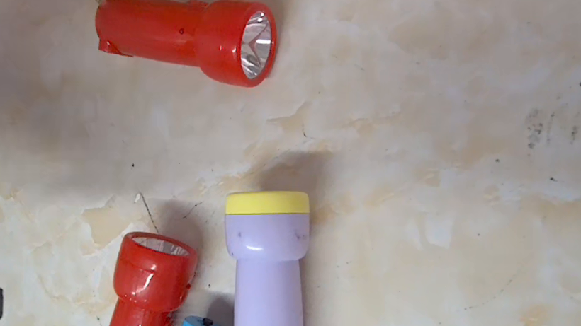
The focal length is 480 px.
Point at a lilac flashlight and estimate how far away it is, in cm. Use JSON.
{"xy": [263, 218], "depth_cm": 24.1}
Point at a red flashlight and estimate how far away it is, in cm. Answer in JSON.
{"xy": [221, 35], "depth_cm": 26.6}
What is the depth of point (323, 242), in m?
0.27
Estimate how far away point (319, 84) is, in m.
0.28
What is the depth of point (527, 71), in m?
0.24
